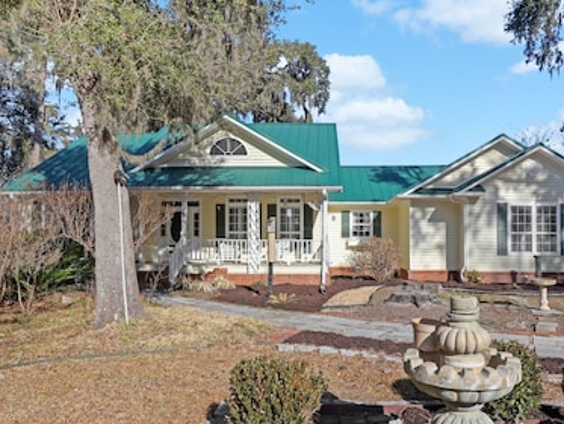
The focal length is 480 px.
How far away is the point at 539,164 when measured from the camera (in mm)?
16609

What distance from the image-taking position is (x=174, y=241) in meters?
17.3

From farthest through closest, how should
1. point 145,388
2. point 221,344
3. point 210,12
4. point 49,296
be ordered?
point 49,296
point 210,12
point 221,344
point 145,388

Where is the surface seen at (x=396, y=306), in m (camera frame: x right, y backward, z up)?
(2.78, -11.27, -2.29)

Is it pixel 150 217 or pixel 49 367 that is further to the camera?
pixel 150 217

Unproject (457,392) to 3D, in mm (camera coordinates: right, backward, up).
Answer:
(1125, -2922, -1157)

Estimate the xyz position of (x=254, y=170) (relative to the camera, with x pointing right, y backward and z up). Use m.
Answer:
(-0.90, -16.94, 1.40)

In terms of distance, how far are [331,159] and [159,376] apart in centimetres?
1293

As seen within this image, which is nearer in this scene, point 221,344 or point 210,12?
point 221,344

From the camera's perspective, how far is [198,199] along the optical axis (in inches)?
691

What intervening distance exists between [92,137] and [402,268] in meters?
12.4

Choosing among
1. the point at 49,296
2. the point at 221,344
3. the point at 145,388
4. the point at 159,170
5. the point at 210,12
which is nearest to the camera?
the point at 145,388

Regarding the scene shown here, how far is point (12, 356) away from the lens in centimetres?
717

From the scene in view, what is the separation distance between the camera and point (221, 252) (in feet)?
54.4

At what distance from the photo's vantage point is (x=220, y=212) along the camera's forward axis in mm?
17738

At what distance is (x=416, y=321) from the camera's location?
3905 millimetres

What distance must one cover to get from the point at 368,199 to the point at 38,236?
1216 centimetres

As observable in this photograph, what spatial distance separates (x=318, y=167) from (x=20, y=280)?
9469 millimetres

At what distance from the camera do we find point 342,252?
744 inches

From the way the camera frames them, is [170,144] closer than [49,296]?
No

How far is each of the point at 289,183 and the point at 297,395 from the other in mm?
12138

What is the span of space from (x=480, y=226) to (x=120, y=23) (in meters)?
13.3

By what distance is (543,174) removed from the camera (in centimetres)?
1655
